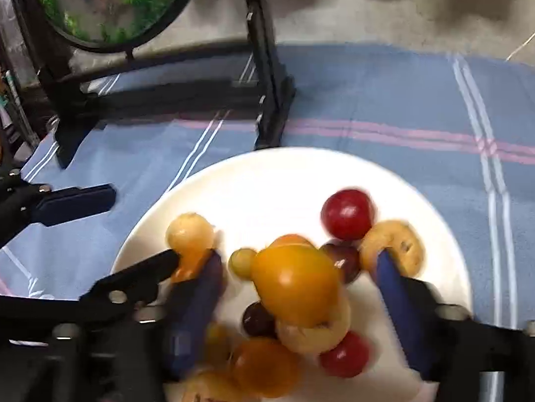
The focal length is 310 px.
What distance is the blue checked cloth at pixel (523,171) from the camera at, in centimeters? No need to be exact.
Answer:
About 23 centimeters.
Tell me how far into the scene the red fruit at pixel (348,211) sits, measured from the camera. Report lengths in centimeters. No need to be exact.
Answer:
I'd estimate 21 centimeters.
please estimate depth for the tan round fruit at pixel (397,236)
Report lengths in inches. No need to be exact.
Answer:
Looks like 7 inches.
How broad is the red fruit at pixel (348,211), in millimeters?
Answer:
Something like 38 millimeters.
